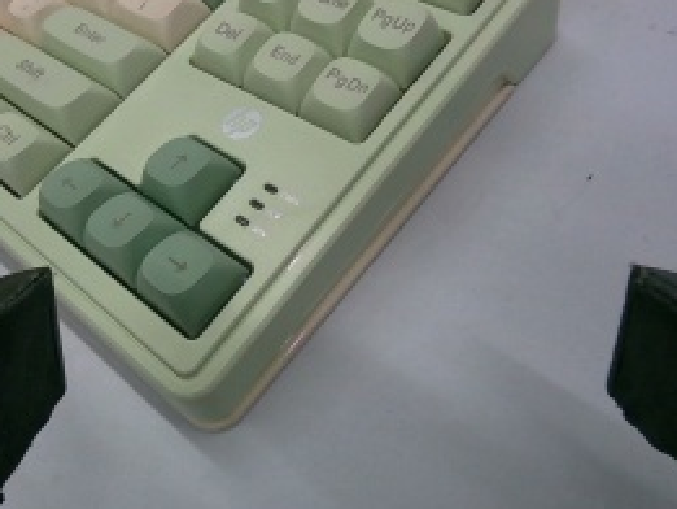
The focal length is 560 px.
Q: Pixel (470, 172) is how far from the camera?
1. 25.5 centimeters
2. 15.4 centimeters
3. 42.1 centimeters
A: 2
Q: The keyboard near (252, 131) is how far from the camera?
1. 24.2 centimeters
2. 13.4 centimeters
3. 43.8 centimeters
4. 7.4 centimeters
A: 2
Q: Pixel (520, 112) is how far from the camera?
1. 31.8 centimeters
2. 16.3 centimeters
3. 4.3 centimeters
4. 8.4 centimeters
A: 2
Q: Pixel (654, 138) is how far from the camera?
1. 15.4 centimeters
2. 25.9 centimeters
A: 1
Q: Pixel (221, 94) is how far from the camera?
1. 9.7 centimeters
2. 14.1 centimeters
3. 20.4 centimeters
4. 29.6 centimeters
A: 2
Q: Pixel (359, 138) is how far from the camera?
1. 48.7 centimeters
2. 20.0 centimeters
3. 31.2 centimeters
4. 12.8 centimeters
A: 4
